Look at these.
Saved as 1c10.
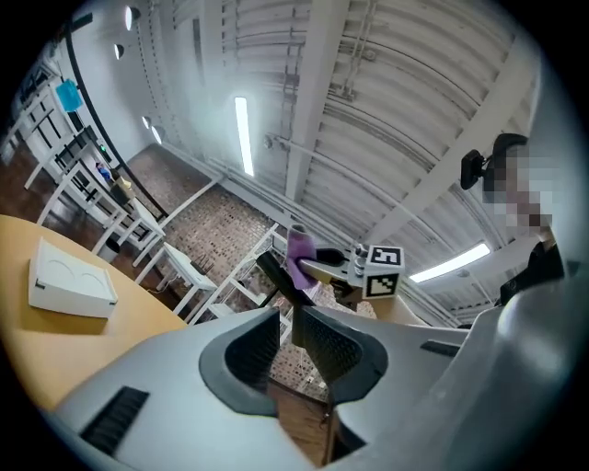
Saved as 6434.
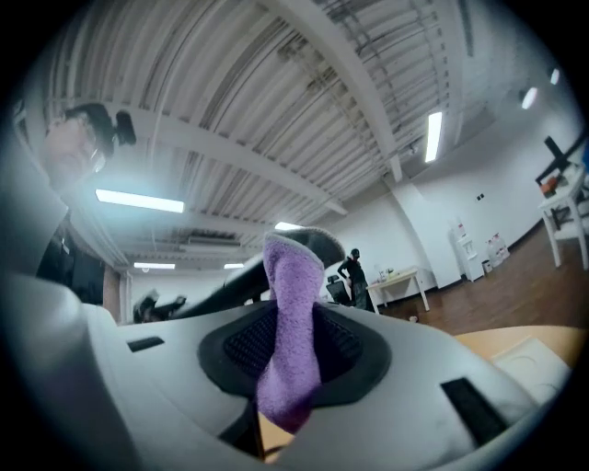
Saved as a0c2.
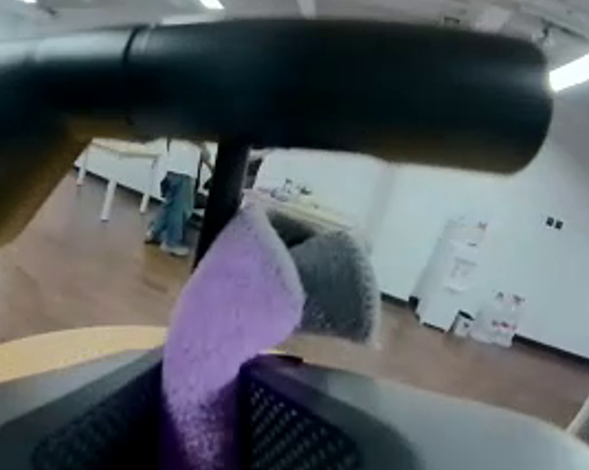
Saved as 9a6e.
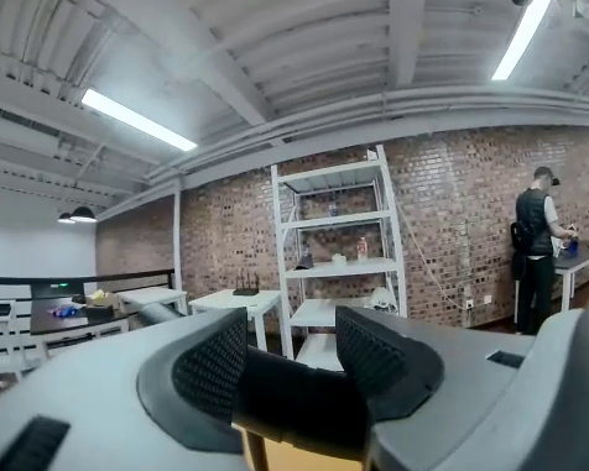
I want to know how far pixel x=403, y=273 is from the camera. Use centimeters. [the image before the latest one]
It's roughly 360cm from the lens.
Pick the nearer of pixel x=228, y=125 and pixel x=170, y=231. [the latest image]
Looks like pixel x=228, y=125.
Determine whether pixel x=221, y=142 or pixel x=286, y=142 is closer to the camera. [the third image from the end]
Pixel x=221, y=142 is closest.
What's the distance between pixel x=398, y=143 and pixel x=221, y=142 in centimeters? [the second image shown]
Somewhere around 307cm.
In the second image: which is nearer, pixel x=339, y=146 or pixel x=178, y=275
Should be pixel x=339, y=146.
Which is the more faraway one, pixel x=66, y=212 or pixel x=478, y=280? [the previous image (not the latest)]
Pixel x=478, y=280 is farther.
